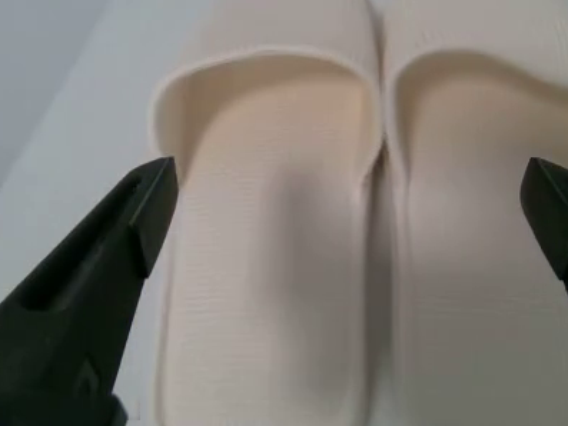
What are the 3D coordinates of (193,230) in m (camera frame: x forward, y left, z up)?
(0.207, 0.039, -0.008)

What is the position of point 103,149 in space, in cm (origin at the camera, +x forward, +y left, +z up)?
(26.2, 9.9, 3.5)

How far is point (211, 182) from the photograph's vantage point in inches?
8.29

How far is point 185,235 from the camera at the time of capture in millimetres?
207

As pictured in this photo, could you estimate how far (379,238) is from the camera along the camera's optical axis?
0.21 metres

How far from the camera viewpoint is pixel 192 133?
8.55 inches

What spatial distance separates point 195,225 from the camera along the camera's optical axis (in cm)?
20.7

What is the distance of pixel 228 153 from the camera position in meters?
0.21

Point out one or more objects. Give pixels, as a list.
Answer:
- cream slippers (273, 269)

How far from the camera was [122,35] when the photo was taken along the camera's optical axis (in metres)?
0.30

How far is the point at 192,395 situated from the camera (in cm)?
18.7
